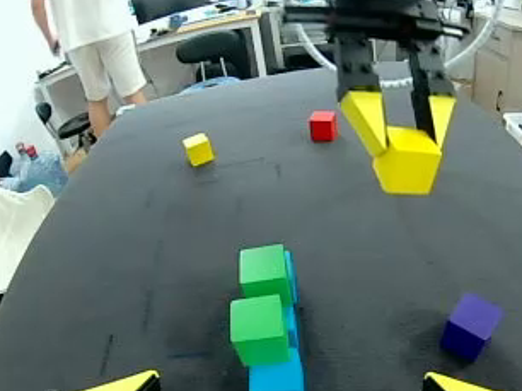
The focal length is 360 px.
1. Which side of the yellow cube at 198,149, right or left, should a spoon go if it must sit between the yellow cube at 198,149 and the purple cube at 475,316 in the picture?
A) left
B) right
B)
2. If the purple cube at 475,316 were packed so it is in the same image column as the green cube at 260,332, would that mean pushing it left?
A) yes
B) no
A)
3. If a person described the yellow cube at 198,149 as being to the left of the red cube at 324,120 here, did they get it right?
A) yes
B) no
A)
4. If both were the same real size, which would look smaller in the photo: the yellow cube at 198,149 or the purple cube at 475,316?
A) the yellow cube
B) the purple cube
A)
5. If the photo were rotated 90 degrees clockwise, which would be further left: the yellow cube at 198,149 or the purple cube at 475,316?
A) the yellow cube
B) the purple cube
B)
